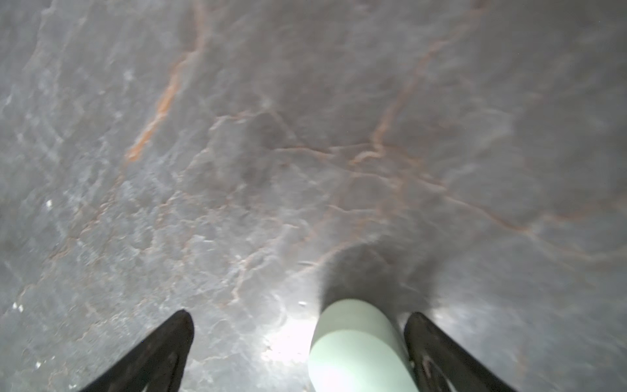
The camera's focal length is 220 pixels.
Q1. Estimate the distance from the camera to the spot at column 316, row 24.
(A) 35.9 centimetres
(B) 71.0 centimetres
(C) 18.1 centimetres
(D) 9.1 centimetres
A1. (D) 9.1 centimetres

Q2. I'd like the distance from the camera to the spot at column 171, row 310.
(A) 14.2 centimetres
(B) 38.8 centimetres
(C) 23.5 centimetres
A2. (A) 14.2 centimetres

Q3. The spot at column 156, row 14 vs the spot at column 65, row 147: is the first one nearer the camera?
(A) No
(B) Yes
A3. (B) Yes

Q4. Figure out whether the spot at column 387, row 113 or the spot at column 217, row 320 is nearer the camera.
(A) the spot at column 217, row 320
(B) the spot at column 387, row 113
A4. (B) the spot at column 387, row 113

Q5. Say the depth of the spot at column 518, row 166.
(A) 8.4 centimetres
(B) 4.1 centimetres
(C) 5.9 centimetres
A5. (A) 8.4 centimetres

Q6. How distant is the spot at column 65, row 147 from the spot at column 171, row 310?
(A) 5.5 centimetres
(B) 11.7 centimetres
(C) 2.6 centimetres
(D) 24.9 centimetres
A6. (B) 11.7 centimetres

Q7. Report the point-to-point distance between the spot at column 217, row 320 and the spot at column 156, row 14.
(A) 15.8 centimetres
(B) 28.1 centimetres
(C) 49.9 centimetres
(D) 8.9 centimetres
A7. (A) 15.8 centimetres

